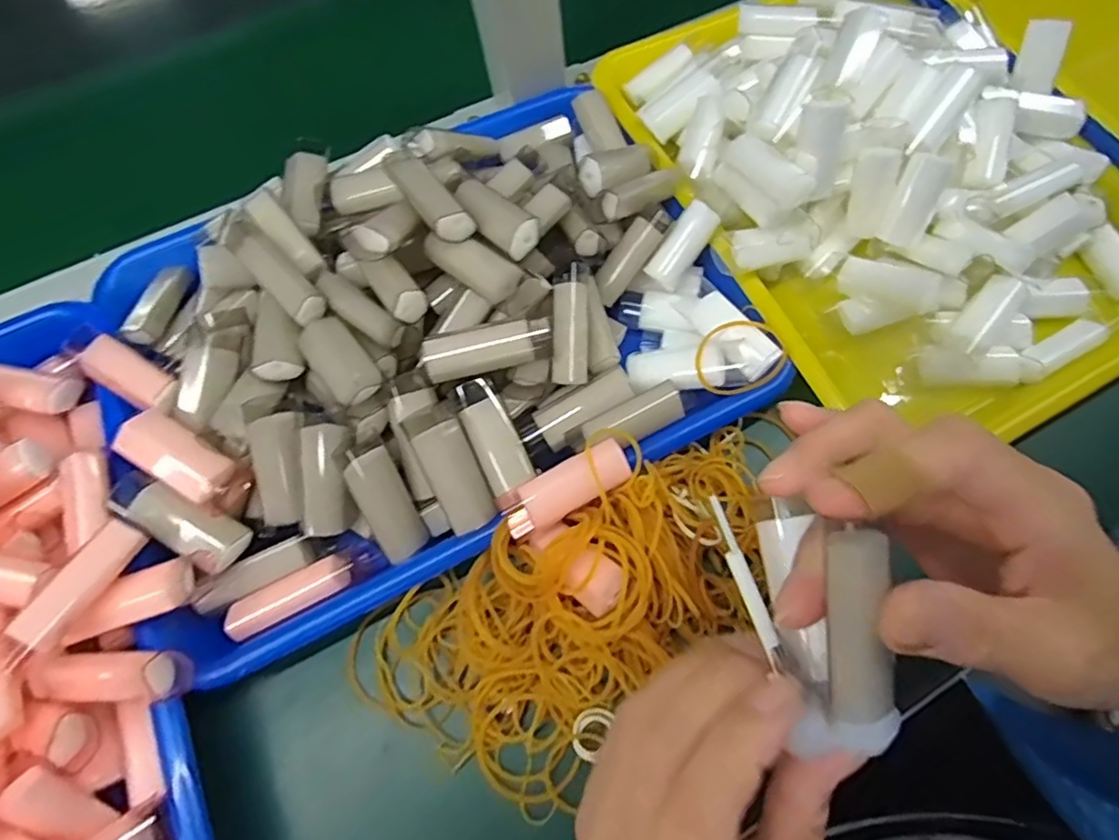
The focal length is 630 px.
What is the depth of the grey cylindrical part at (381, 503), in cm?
29.1
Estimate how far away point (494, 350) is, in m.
0.297
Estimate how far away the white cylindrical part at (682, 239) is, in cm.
34.5
